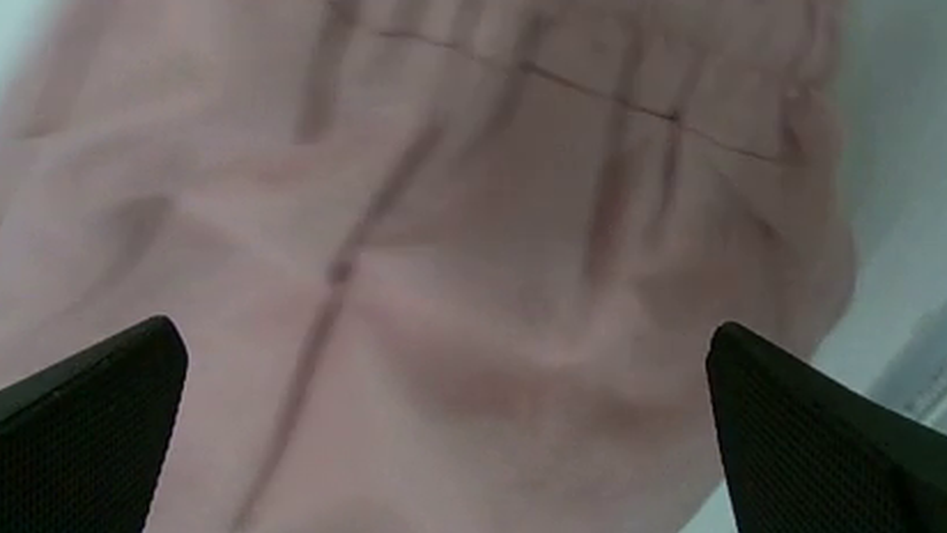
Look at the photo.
Please say if the pink fabric seen at (555, 58) is on the left or right of the tool. Use a full sentence.
Answer:
For alignment with the pink fabric seen at (555, 58), the direction of travel is right.
Is the pink fabric seen at (555, 58) beyond where the jaws end up after a 160 mm advance along their pointing direction? (yes/no)
Answer:
no
